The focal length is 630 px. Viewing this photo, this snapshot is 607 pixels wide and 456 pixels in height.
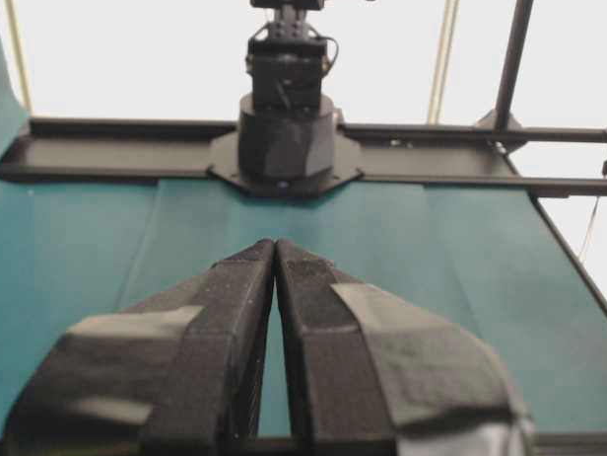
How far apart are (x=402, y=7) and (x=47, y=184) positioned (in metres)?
1.005

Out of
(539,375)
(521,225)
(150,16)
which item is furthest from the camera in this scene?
(150,16)

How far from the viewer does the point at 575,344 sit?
58.6 centimetres

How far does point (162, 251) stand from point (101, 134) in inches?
14.15

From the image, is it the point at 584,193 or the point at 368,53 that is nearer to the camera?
the point at 584,193

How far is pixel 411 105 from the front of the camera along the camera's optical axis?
164.6cm

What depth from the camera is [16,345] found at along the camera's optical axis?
559mm

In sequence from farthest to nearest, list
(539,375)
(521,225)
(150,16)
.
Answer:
(150,16) > (521,225) > (539,375)

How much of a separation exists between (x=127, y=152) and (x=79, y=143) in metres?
0.086

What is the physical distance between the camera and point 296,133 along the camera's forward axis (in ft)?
2.504

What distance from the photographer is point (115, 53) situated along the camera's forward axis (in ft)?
5.147

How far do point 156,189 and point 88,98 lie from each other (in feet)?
3.092

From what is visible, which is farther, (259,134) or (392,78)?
(392,78)

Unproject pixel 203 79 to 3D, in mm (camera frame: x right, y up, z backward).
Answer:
(-254, 377, -1587)

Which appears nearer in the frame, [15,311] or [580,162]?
[15,311]

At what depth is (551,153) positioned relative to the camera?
97.3 cm

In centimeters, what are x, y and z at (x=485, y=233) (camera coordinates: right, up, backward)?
(21.7, -0.6, -75.1)

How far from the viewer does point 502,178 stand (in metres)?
0.850

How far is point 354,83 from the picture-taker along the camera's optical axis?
5.309ft

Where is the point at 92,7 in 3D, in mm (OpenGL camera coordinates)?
(-513, 535, -1506)

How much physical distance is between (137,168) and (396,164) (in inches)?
14.39

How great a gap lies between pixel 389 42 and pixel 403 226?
36.81 inches

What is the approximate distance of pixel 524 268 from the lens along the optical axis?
0.688 meters
